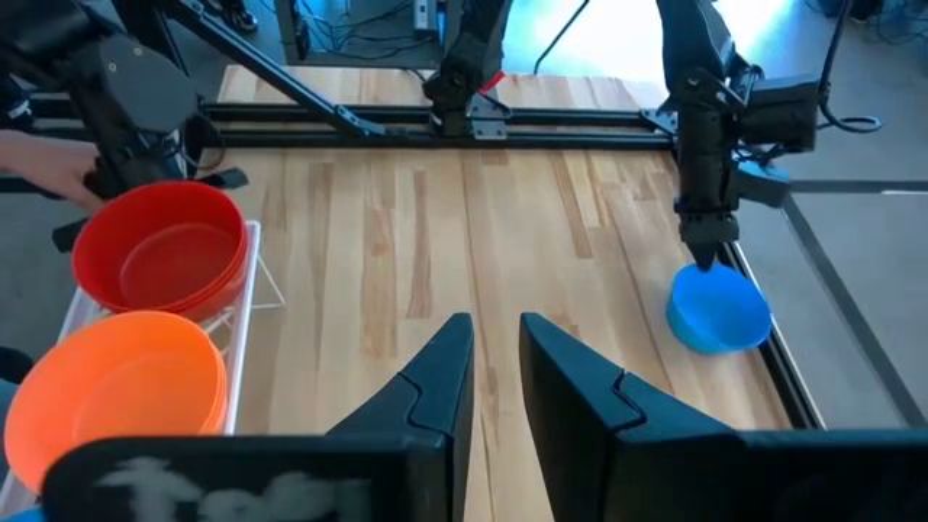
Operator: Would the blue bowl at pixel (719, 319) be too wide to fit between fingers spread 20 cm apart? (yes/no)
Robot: no
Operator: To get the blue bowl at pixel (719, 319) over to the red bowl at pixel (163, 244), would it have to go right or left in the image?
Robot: left
